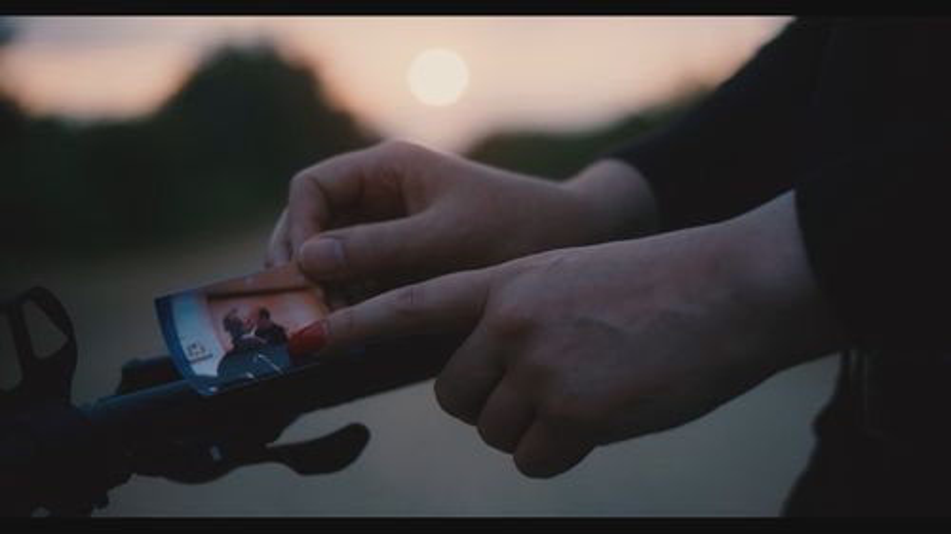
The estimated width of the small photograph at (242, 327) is 1.8 in.
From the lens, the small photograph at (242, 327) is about 23.8 in away.
